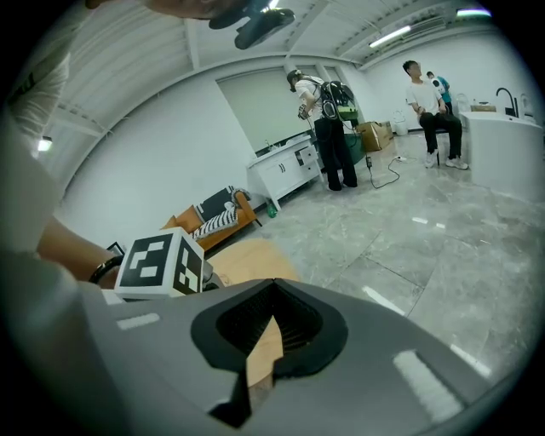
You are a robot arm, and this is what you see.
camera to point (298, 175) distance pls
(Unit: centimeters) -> About 179.4 cm
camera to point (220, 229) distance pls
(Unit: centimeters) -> About 136.2 cm
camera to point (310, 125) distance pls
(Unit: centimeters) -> About 224.2 cm
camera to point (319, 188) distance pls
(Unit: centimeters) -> About 177.4 cm
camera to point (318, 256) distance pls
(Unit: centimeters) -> About 79.6 cm
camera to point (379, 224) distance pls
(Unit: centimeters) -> About 74.0 cm
